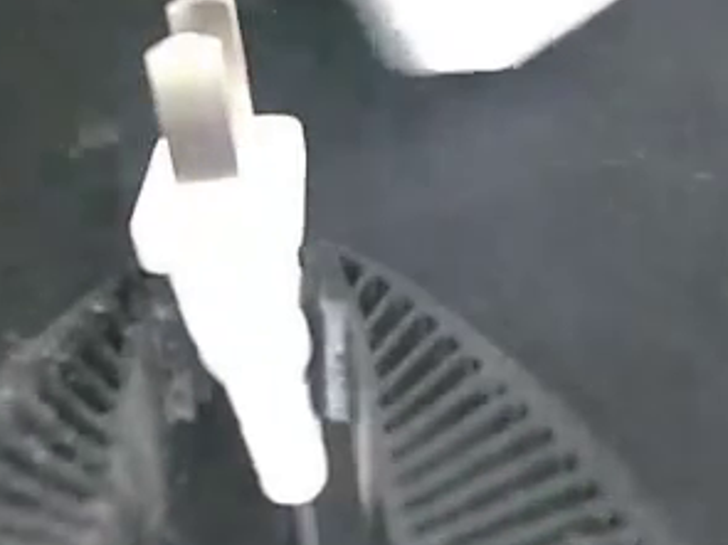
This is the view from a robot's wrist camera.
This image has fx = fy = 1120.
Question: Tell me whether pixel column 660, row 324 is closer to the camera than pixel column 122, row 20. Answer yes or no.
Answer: no

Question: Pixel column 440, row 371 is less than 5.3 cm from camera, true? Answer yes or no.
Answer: no

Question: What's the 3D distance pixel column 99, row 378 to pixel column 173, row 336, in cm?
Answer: 1.3 cm

